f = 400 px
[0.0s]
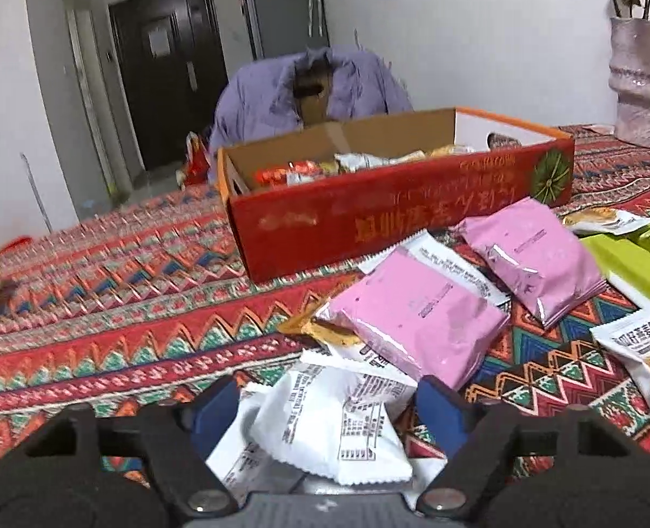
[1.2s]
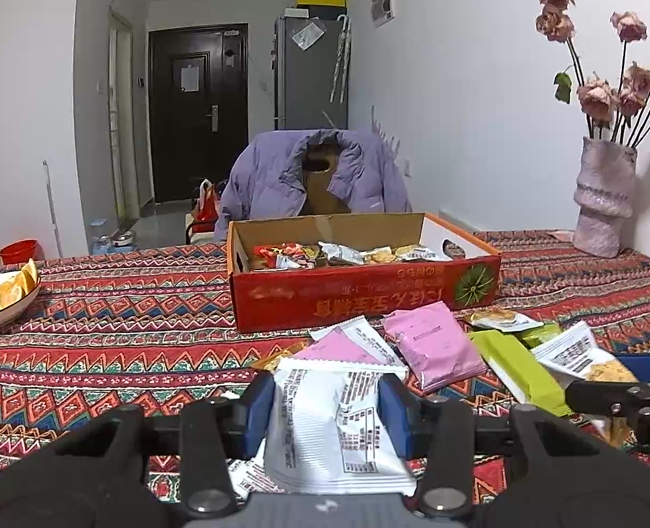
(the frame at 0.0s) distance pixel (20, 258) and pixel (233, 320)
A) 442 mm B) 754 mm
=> A)
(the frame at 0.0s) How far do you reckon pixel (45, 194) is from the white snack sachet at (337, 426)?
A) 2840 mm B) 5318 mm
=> A)
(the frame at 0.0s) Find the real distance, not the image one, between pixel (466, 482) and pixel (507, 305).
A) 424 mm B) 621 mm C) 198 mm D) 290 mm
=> C)
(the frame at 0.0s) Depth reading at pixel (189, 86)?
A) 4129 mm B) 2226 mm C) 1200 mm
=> A)
